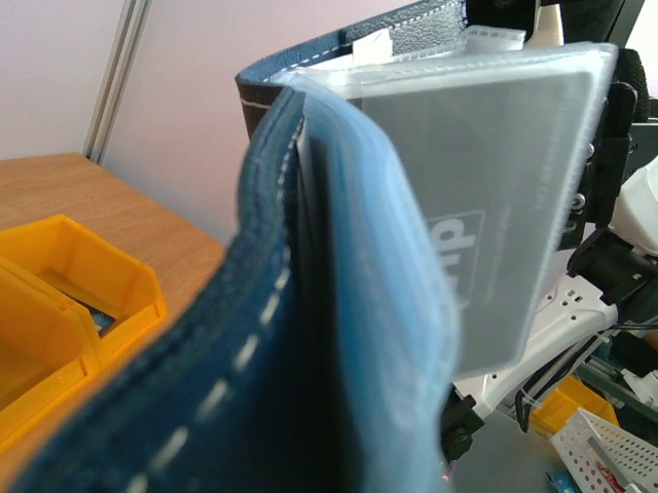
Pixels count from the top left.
Operator: is the camera less than 920 mm away from the spot at (280,45)
Yes or no?
Robot: yes
Operator: Please tell me the depth of the spot at (630,21) as seen from the camera. I need it in millimetres.
Robot: I'd say 227 mm.
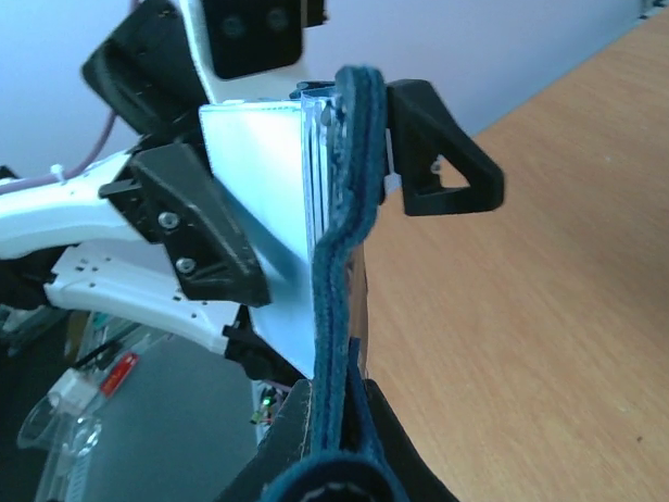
Operator: is the camera less than 1000 mm away from the spot at (578,238)
Yes or no?
Robot: yes
Operator: Please tell me the depth of the spot at (458,480) as seen from the camera. I need it in millimetres.
Robot: I'd say 396 mm.
